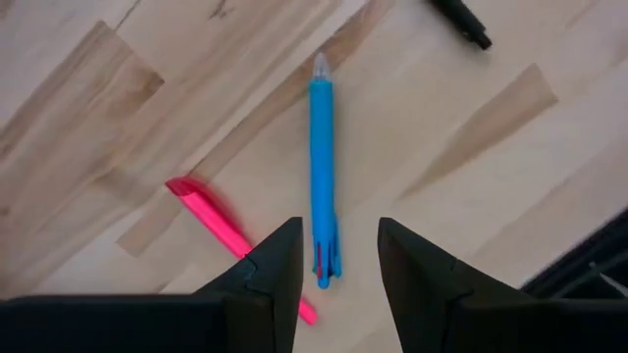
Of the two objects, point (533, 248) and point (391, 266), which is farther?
point (533, 248)

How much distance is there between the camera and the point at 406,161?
204 mm

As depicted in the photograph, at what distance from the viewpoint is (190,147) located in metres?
0.187

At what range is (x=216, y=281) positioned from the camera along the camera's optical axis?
65 millimetres

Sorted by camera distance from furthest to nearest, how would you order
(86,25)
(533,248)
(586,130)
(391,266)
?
(533,248) > (586,130) > (86,25) > (391,266)

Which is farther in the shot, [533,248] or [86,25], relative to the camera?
[533,248]

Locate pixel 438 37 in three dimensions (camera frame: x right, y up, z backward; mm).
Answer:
(71, 83, -184)

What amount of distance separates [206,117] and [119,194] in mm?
72

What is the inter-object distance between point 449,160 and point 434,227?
0.159 ft

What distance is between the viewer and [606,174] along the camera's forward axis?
223 mm

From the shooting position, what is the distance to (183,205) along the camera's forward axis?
0.197m

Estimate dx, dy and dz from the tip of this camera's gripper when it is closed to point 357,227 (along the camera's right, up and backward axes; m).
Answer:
(0.018, -0.014, -0.104)

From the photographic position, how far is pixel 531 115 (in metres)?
0.204

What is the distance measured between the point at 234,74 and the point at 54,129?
10.5 cm

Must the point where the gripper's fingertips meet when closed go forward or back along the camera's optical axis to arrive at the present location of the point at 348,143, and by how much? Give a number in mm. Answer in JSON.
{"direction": "forward", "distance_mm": 87}

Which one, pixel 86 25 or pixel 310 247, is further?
pixel 310 247

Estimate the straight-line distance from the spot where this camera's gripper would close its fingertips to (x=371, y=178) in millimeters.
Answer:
101

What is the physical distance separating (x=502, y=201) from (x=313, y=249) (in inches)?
5.35

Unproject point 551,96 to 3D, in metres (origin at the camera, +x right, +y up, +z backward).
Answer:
(0.151, 0.053, -0.202)

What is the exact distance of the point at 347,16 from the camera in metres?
0.176

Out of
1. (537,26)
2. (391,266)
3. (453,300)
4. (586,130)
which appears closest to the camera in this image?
(453,300)

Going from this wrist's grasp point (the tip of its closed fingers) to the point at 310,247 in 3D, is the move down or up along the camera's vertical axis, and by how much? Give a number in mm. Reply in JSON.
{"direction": "down", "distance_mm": 27}

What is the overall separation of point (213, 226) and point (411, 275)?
146 millimetres

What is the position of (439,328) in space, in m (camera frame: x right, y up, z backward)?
(0.025, -0.031, -0.065)

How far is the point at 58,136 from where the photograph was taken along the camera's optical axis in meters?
0.177

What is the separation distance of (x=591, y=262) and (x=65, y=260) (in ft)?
1.205

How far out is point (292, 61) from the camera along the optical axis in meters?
0.180
